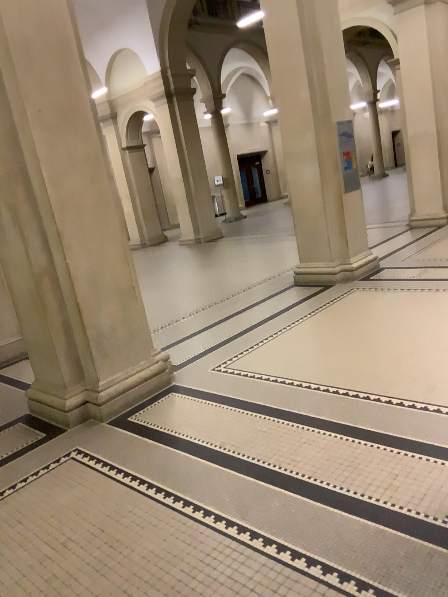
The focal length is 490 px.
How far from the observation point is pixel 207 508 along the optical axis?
2592mm

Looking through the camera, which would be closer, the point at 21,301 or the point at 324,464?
the point at 324,464

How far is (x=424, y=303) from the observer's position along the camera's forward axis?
4957 mm

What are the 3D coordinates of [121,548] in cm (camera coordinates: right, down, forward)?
(-50, 126, 243)

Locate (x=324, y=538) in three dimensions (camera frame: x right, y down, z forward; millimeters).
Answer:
(457, 1113, 2230)

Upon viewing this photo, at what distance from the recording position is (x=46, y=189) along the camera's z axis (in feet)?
12.0

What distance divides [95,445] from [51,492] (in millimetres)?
515

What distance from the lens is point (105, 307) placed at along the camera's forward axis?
13.2 feet

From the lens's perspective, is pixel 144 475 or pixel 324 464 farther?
pixel 144 475

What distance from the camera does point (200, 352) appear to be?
4824mm

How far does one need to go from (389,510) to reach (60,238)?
285cm

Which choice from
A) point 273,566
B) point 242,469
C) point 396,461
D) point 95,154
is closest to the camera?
point 273,566

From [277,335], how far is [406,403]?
184 cm

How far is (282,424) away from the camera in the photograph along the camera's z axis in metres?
3.30

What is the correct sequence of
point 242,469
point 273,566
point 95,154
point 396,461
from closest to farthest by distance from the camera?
1. point 273,566
2. point 396,461
3. point 242,469
4. point 95,154

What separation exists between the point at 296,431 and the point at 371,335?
165cm

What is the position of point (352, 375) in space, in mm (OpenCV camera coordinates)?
(999, 645, 3816)

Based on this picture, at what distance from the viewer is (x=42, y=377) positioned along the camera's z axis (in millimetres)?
4094

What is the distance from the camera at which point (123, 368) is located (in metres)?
4.14

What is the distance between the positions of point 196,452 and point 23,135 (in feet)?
8.36

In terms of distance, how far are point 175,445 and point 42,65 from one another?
9.32ft

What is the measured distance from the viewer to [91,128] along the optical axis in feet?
12.7

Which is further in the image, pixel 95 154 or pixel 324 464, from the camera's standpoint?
pixel 95 154
